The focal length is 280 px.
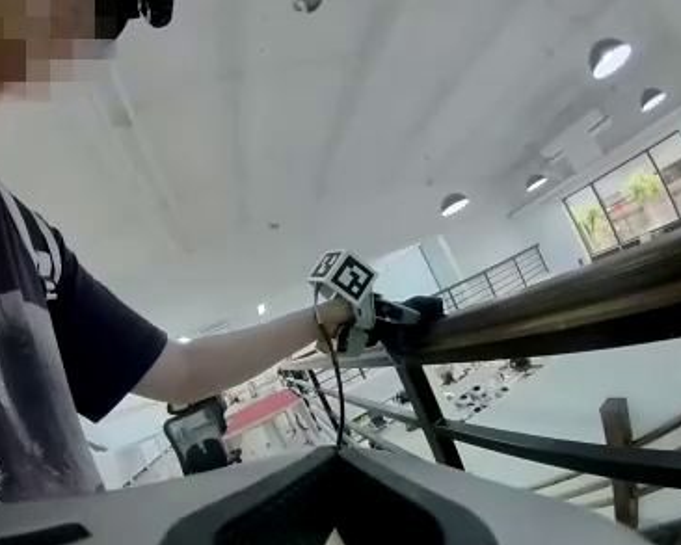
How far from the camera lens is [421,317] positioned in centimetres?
48.1

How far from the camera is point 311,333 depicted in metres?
0.453

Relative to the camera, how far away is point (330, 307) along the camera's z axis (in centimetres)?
43.8

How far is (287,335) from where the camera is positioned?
1.473ft

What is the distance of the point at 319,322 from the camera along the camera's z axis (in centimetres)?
44.7

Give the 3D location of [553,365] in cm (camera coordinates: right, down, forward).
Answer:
(160.0, 64.8, 171.7)

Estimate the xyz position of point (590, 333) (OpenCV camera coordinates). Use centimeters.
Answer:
(25.1, 5.3, 22.1)

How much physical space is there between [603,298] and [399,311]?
0.300 meters

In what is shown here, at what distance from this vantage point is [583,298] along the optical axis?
21.7 cm

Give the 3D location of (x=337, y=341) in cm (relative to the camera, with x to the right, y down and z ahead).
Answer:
(-0.5, 10.9, 43.7)

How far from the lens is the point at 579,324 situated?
227mm

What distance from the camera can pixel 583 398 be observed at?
149.5cm

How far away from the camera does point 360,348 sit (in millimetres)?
434

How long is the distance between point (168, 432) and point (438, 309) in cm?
232.5
